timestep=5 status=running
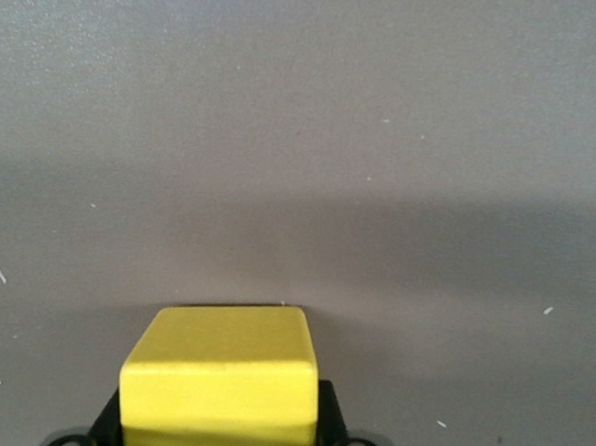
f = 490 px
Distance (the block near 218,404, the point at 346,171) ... 0.083 m
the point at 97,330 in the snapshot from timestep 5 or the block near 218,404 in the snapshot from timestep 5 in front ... The block near 218,404 in the snapshot from timestep 5
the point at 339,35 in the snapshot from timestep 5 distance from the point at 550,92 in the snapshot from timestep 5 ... 0.069 m
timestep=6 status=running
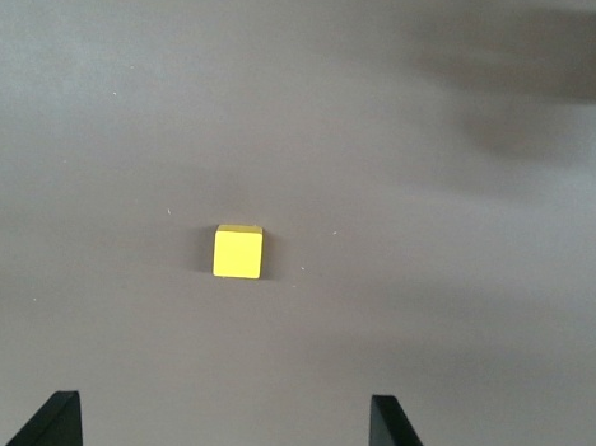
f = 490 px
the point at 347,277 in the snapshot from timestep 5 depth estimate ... 0.170 m
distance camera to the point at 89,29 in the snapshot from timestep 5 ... 0.152 m
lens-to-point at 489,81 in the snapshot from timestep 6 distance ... 0.557 m
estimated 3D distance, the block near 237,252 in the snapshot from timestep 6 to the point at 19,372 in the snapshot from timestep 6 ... 0.323 m
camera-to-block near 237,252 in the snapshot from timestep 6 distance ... 0.516 m
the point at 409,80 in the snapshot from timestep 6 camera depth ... 0.551 m
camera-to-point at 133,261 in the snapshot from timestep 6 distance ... 0.565 m
